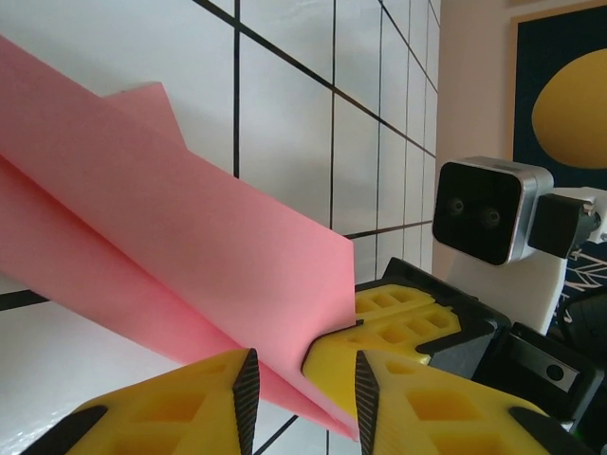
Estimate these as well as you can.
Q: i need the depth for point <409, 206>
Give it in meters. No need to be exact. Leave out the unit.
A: 0.45
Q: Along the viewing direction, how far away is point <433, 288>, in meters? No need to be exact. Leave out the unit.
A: 0.18
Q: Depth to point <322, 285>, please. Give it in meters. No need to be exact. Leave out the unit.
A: 0.12
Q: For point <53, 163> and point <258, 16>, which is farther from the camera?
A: point <258, 16>
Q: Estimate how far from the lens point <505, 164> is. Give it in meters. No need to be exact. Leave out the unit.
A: 0.16
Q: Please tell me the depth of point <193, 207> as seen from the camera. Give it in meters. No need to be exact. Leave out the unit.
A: 0.10
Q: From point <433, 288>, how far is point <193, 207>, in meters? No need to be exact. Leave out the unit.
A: 0.13
